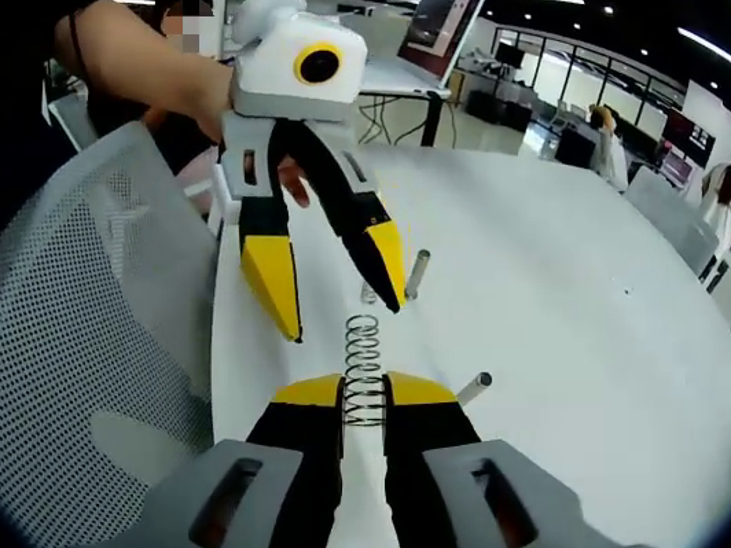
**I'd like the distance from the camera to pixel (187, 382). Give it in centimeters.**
19.8cm.

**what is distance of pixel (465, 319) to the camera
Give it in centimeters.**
28.2cm.

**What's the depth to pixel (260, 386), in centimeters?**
20.5cm.

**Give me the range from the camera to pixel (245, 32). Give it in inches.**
4.4in.

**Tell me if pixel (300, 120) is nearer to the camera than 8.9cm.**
No.

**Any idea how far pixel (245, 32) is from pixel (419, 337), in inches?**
10.7in.

